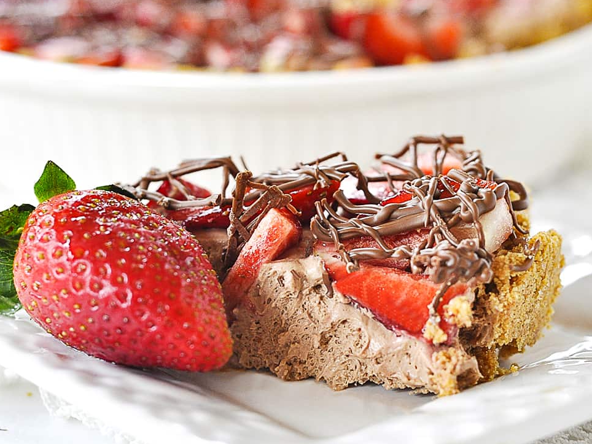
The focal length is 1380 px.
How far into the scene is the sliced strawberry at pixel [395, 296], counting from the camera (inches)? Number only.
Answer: 10.1
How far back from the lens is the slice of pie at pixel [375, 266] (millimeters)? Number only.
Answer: 260
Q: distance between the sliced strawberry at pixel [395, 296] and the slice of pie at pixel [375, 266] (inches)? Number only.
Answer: 0.3
